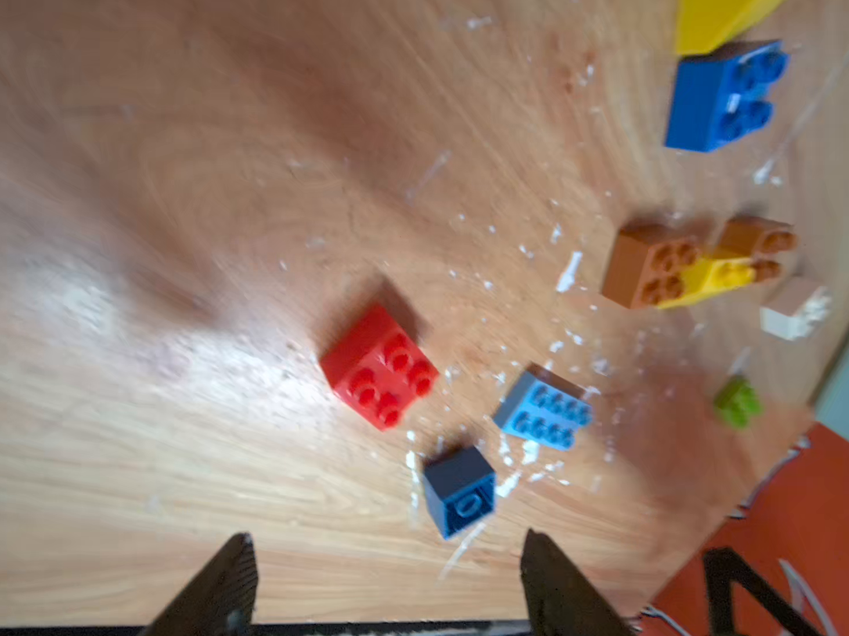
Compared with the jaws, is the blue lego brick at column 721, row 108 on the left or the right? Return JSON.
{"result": "right"}
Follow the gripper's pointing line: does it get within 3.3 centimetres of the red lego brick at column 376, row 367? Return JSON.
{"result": true}
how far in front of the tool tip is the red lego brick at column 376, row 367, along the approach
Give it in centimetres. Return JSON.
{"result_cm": 5.3}
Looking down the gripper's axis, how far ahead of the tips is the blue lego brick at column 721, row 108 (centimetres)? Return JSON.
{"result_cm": 11.2}
